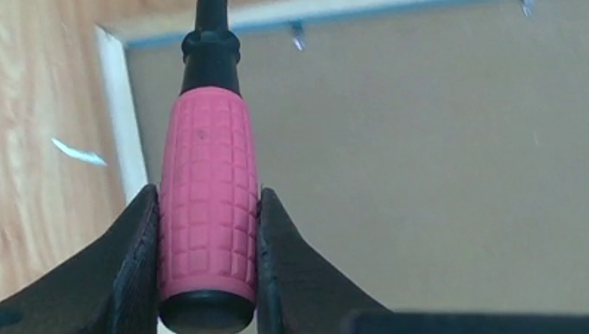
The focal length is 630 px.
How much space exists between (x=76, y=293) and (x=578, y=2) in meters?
0.49

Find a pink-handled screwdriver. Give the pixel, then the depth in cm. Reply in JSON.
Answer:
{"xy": [208, 197], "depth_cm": 12.6}

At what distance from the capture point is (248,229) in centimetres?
12.6

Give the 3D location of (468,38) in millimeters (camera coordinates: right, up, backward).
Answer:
(122, 91, -452)

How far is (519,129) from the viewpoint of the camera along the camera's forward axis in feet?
1.47

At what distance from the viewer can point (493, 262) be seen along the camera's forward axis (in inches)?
16.76

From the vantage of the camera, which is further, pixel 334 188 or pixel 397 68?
pixel 397 68

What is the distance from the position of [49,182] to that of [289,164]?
5.80 inches

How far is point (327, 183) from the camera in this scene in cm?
40.4

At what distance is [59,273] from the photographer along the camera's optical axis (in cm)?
9.0

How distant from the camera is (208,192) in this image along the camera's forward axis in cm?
12.7

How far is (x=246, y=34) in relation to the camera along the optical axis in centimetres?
40.7

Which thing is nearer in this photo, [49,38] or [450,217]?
[49,38]

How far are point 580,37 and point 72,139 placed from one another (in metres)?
0.37

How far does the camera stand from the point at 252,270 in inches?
4.80

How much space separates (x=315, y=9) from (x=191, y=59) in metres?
0.28

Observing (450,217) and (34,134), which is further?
(450,217)

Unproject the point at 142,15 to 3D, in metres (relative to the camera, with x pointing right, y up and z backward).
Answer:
(-0.100, 0.100, -0.401)
